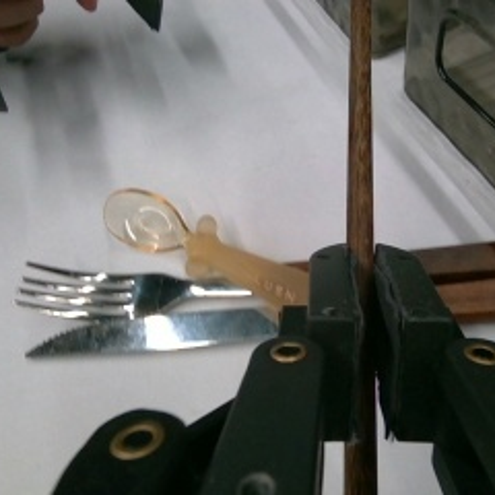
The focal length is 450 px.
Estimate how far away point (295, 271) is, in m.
0.167
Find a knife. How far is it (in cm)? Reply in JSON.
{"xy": [180, 331], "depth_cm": 18.2}
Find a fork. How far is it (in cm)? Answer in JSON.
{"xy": [95, 293], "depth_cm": 19.7}
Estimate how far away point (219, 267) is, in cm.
18.0
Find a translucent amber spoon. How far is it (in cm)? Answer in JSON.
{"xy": [143, 221], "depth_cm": 21.3}
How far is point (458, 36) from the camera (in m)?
0.187
